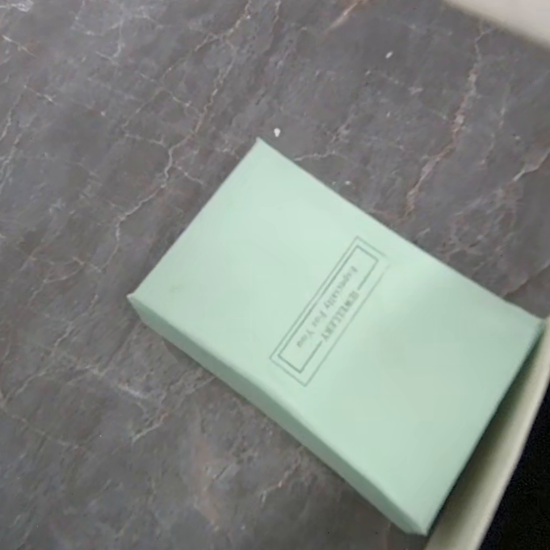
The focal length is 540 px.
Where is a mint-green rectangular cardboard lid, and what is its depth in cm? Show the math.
Location: (361, 340)
Edge pixels: (180, 237), (482, 431)
Size in the image = √((482 - 180)² + (431 - 237)²) = 359 px
Physical size ≈ 7.8 cm
Depth = focal length · physical size / size in the image = 540 · 7.8 / 359 = 11.7 cm
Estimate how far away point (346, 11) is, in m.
0.190
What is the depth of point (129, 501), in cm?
13.8
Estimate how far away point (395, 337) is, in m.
0.120
